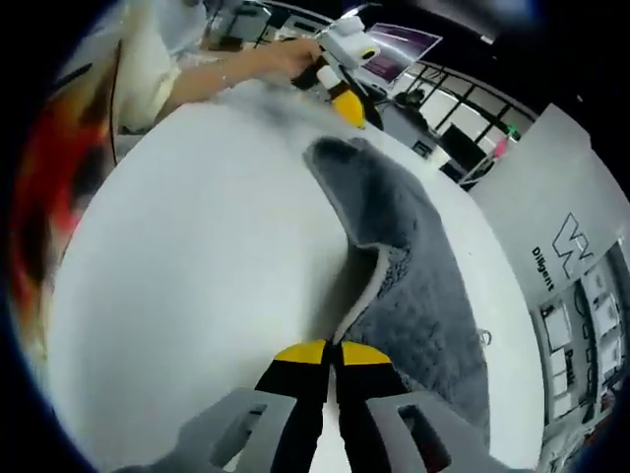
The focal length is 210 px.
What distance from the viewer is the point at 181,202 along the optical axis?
0.14 metres

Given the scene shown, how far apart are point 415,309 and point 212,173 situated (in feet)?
0.79

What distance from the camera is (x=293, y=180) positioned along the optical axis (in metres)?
0.22

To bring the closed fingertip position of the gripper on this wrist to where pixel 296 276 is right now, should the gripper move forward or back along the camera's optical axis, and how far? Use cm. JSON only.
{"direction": "forward", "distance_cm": 2.6}

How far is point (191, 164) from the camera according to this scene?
16.4cm

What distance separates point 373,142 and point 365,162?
0.20 m

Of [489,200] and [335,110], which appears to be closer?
[335,110]

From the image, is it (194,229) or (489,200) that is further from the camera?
(489,200)

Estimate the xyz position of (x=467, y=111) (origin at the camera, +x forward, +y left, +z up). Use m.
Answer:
(2.639, -2.670, 2.522)

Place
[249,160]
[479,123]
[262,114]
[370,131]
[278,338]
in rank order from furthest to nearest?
[479,123] → [370,131] → [262,114] → [249,160] → [278,338]

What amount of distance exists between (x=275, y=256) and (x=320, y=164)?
0.522 feet

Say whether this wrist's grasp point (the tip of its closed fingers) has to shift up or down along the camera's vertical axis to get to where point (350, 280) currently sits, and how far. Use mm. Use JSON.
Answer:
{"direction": "up", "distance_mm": 26}

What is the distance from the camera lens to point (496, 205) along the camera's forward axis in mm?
1905

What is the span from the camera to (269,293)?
0.14 metres

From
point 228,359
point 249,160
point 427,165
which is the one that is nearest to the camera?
point 228,359

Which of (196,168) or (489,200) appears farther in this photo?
(489,200)

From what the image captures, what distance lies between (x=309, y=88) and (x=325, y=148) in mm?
115

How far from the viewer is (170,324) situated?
9.1cm

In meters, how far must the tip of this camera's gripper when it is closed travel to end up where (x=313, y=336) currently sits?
0.02

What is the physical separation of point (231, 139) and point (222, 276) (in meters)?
0.18

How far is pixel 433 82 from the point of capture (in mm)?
3229

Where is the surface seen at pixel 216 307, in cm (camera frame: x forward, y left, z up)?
(11.3, 6.8, -3.9)

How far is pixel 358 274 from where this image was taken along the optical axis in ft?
0.60

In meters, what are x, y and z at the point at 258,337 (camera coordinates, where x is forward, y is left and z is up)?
(0.115, 0.041, -0.057)

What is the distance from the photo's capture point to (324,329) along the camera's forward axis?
5.40 inches

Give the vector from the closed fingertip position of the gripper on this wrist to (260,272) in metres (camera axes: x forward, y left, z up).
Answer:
(0.014, 0.057, 0.036)

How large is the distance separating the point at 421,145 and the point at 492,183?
1090 mm
